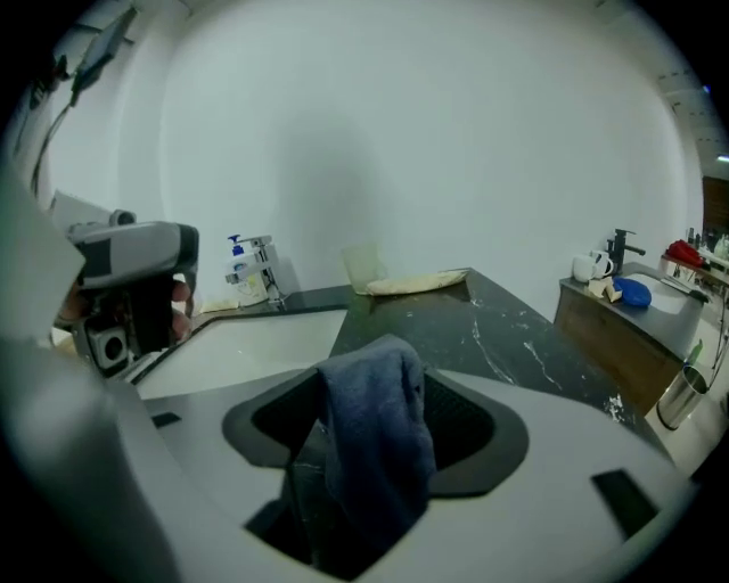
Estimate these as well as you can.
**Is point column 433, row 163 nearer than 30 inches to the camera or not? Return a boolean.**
True

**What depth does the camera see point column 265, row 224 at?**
17.3 inches.

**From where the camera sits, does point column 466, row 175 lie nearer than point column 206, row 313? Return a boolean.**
True

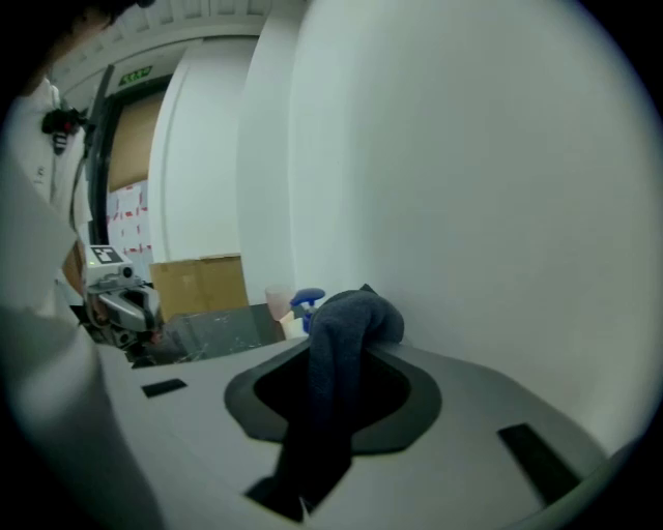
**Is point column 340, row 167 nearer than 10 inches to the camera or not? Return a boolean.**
True

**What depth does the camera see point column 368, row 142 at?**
5.4 inches.

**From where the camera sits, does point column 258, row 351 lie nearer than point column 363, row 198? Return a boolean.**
True

